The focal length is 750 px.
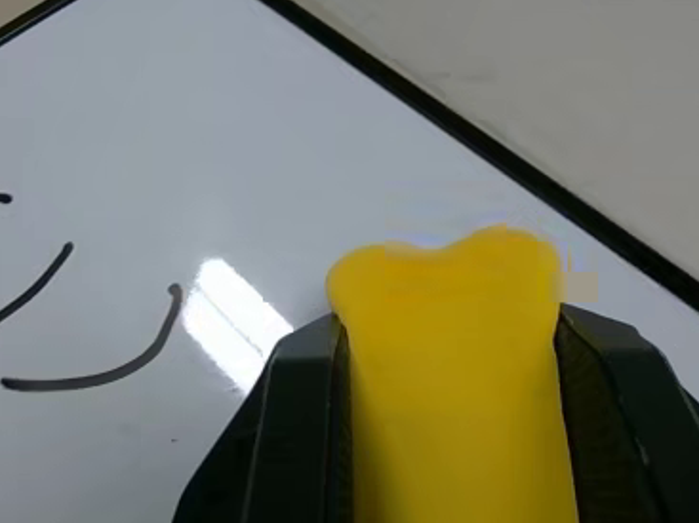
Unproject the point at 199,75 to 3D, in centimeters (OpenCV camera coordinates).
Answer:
(-3.0, -3.7, 15.3)

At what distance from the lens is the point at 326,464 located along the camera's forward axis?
6.9 cm

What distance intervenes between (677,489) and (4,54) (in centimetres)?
15.5

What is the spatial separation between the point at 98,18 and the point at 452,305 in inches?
4.36

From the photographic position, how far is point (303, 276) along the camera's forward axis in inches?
5.10

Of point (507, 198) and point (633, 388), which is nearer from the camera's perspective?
point (633, 388)

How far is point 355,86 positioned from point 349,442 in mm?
81

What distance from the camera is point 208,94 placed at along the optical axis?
150mm

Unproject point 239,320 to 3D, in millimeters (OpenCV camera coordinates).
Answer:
(-18, 10, 127)

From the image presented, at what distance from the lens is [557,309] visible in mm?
97

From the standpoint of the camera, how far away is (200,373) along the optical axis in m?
0.123

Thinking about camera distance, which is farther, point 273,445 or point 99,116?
point 99,116

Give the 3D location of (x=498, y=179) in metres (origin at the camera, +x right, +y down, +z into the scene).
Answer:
(0.026, -0.014, 0.132)

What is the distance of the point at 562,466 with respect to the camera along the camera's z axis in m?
0.088

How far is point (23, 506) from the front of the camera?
0.115 m

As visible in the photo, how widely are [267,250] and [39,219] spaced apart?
4.4cm

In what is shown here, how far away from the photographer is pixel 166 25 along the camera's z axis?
0.160 metres

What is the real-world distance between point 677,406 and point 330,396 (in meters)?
0.035

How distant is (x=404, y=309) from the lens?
9.9 centimetres

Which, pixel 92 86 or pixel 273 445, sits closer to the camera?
pixel 273 445
